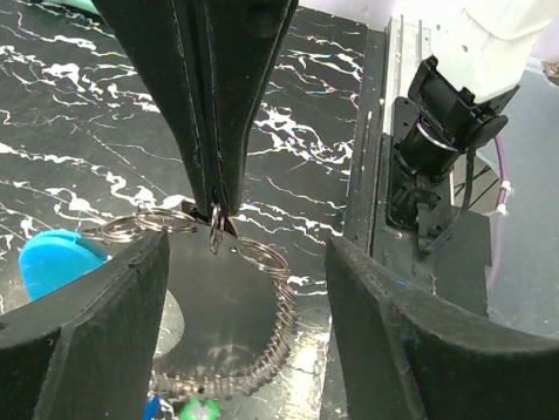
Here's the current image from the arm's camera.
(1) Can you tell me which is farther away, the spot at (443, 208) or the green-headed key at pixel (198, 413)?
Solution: spot at (443, 208)
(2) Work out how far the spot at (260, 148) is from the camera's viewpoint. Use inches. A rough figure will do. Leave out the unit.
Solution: 20
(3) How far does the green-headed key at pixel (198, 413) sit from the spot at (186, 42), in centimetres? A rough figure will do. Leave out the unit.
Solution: 31
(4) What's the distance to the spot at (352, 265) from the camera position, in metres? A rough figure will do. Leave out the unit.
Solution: 0.11
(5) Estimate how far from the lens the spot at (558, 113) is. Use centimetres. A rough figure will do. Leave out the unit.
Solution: 66
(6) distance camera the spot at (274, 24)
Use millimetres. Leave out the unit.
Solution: 95
